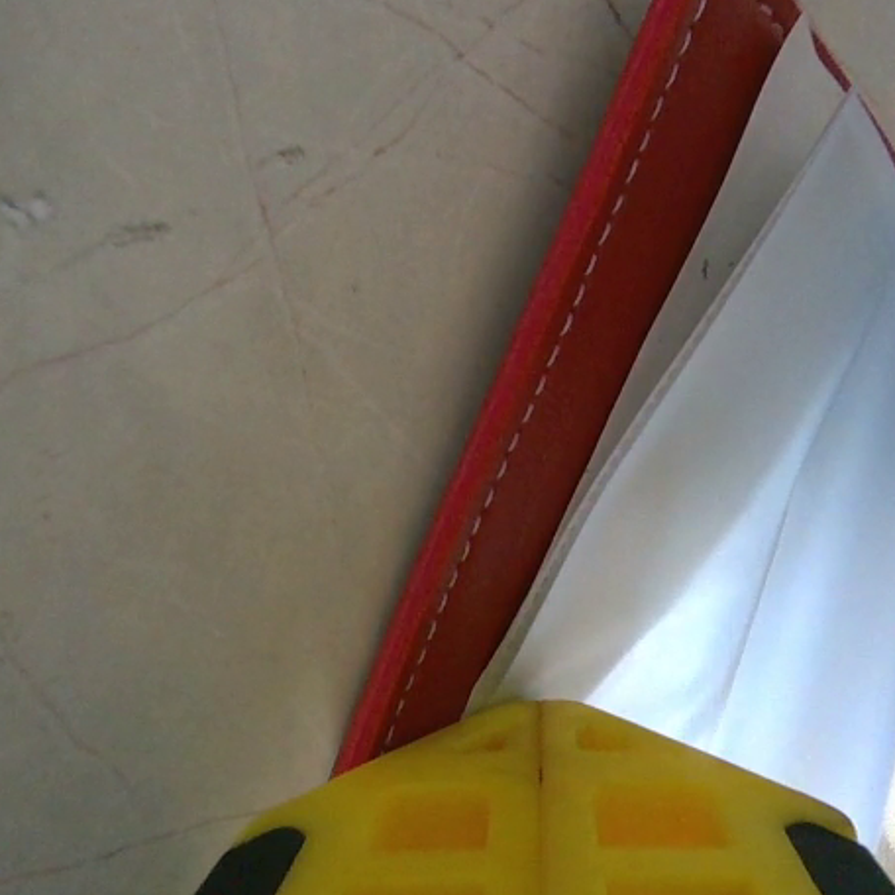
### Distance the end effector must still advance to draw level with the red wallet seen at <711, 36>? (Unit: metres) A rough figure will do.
Roughly 0.02 m

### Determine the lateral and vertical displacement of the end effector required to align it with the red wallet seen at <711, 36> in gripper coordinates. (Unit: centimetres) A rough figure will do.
2 cm to the right and 8 cm up

